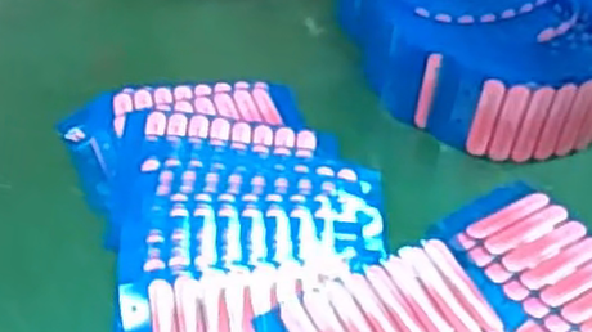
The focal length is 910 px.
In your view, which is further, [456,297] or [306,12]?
[306,12]

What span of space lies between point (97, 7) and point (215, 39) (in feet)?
0.291

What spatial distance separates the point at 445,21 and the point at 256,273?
0.188 meters

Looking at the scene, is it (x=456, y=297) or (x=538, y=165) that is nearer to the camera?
(x=456, y=297)

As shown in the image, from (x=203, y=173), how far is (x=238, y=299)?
0.082m

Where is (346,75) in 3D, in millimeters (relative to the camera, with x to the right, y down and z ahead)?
(29, -55, 569)

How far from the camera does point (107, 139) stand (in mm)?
498

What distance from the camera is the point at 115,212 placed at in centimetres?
46.1

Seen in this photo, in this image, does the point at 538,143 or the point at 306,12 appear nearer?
the point at 538,143

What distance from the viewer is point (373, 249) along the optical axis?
1.471 ft

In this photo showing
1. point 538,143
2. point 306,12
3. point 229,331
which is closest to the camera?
point 229,331

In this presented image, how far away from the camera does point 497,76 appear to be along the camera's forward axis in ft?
1.600

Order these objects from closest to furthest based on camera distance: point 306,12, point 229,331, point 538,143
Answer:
point 229,331 → point 538,143 → point 306,12

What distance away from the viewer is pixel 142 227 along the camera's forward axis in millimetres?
443

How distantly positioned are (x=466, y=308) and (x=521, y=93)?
0.390ft

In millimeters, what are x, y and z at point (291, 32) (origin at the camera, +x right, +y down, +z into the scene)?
(-4, -86, 600)

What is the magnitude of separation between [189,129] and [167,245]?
8.7 centimetres

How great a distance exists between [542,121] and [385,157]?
8.1 centimetres

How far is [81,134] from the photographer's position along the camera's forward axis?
505 millimetres

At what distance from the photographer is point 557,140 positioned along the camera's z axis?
20.31 inches

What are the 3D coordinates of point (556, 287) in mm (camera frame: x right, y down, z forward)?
(120, 57, 453)

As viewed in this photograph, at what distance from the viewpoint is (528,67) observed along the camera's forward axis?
49.4 cm

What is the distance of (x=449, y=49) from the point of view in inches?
19.63
